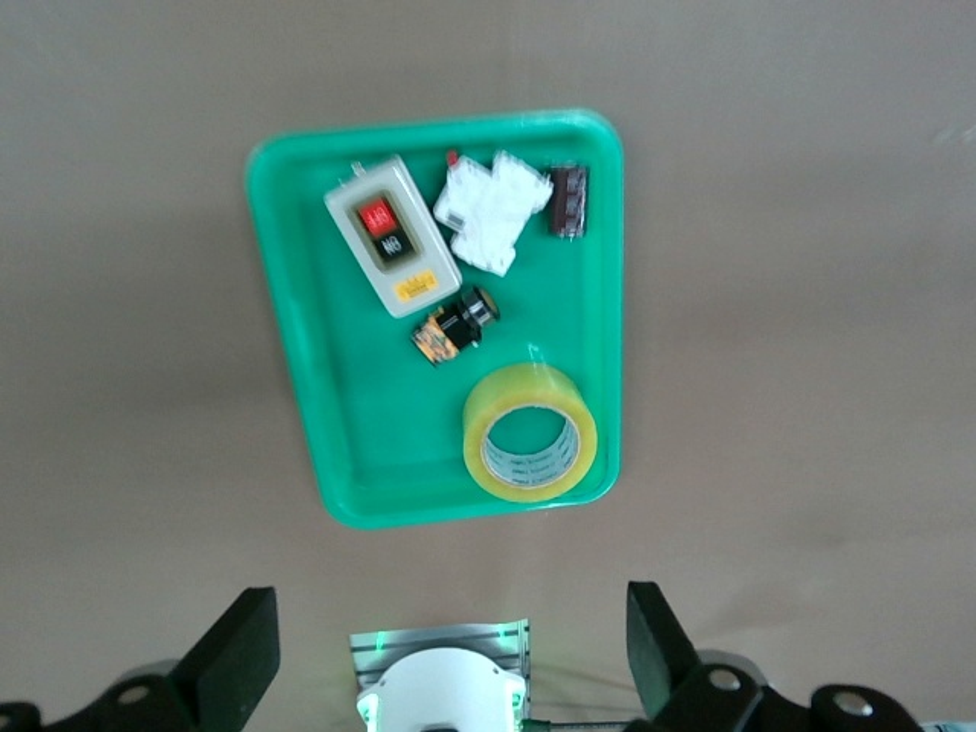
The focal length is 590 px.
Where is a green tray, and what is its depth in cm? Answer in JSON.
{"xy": [382, 412], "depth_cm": 51.2}
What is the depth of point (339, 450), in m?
0.513
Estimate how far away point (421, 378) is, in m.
0.502
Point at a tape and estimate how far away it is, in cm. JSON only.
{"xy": [513, 476], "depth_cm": 51.0}
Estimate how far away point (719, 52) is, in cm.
41.4
